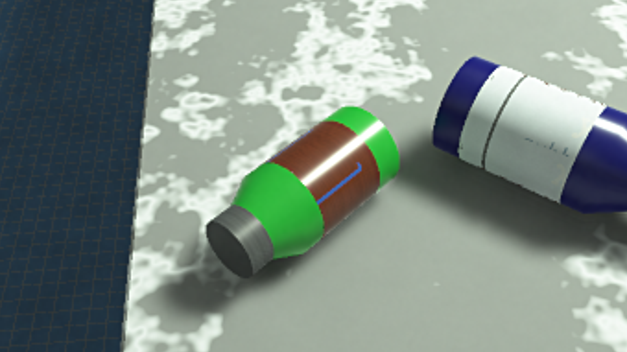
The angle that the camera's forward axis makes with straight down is 45°.
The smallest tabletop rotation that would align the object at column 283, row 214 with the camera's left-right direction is 47°.
